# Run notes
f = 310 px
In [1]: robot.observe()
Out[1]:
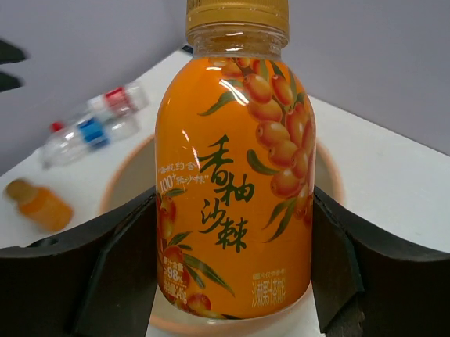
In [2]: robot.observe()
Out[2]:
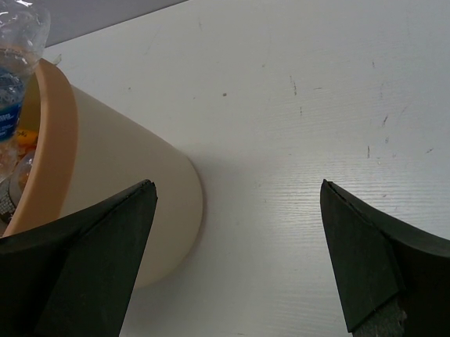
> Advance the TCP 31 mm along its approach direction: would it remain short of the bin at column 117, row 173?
Yes
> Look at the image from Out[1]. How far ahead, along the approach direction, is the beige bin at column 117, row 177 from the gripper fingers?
Approximately 107 mm
